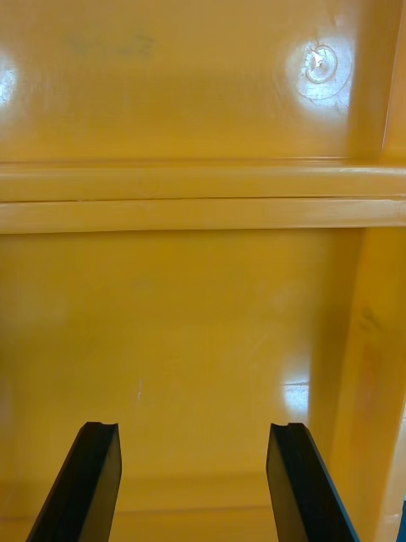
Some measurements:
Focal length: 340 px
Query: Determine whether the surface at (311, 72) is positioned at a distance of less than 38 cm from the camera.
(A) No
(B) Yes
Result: (B) Yes
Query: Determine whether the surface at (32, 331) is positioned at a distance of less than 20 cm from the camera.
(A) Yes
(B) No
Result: (B) No
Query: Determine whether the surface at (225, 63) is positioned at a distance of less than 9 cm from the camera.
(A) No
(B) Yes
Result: (A) No
